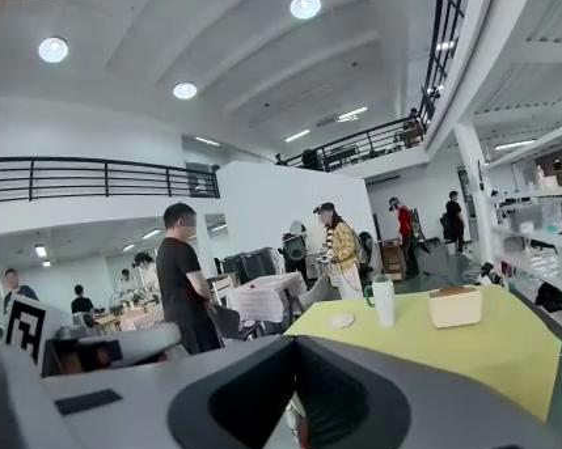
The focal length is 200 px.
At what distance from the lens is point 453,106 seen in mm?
2055

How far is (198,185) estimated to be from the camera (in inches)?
221.44

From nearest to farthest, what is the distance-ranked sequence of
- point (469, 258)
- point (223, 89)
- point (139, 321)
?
point (139, 321)
point (469, 258)
point (223, 89)

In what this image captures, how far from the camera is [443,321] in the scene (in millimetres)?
582

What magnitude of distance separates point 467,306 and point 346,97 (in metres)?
8.59

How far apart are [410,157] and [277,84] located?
4.83m

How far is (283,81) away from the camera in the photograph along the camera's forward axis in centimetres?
586.8

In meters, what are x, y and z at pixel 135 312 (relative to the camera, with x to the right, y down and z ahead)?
(-2.113, 1.210, 2.350)

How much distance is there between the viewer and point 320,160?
20.550 feet

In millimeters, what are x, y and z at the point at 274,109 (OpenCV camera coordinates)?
(-309, -4530, 7247)

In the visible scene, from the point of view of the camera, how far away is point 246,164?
5286mm

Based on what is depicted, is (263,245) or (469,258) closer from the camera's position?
(469,258)

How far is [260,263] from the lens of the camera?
4479 millimetres

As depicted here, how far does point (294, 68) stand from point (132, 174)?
5.42 metres

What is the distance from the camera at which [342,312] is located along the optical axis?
41.99 inches

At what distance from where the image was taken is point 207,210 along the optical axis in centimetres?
552.0

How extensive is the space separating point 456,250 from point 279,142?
8870mm

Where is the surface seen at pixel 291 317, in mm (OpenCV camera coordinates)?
(106, 1031, 2042)

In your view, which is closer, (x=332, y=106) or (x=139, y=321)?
(x=139, y=321)

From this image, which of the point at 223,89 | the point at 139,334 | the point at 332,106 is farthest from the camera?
the point at 332,106

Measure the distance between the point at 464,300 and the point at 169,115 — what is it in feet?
22.96

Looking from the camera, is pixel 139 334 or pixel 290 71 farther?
pixel 290 71

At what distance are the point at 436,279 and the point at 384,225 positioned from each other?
133.80 inches
